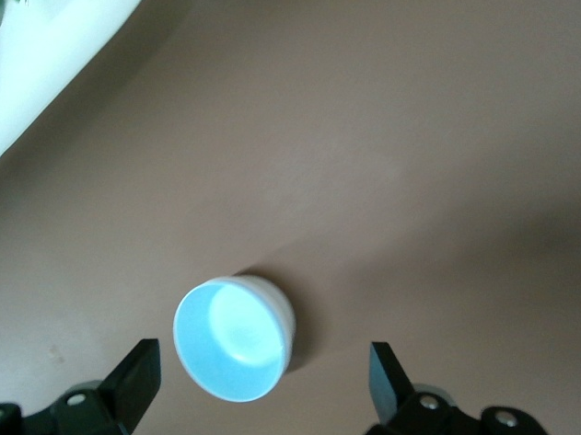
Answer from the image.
**Question:** please estimate depth for point (428, 128)
A: 14.3 centimetres
B: 6.8 centimetres
C: 30.1 centimetres
**Answer:** C

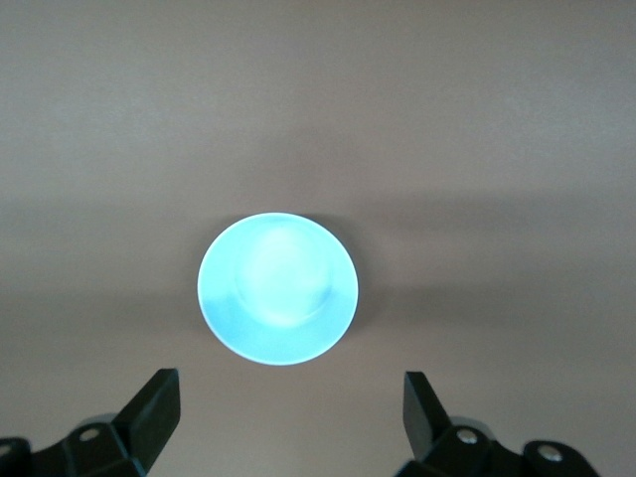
**Question:** please estimate depth for point (49, 287)
A: 33.3 centimetres
B: 56.9 centimetres
**Answer:** A

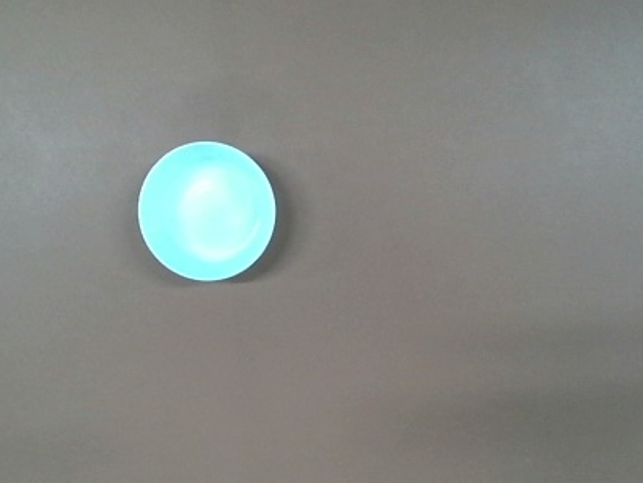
**Question:** please estimate depth for point (5, 398)
A: 190.7 centimetres
B: 57.2 centimetres
C: 104.5 centimetres
**Answer:** B

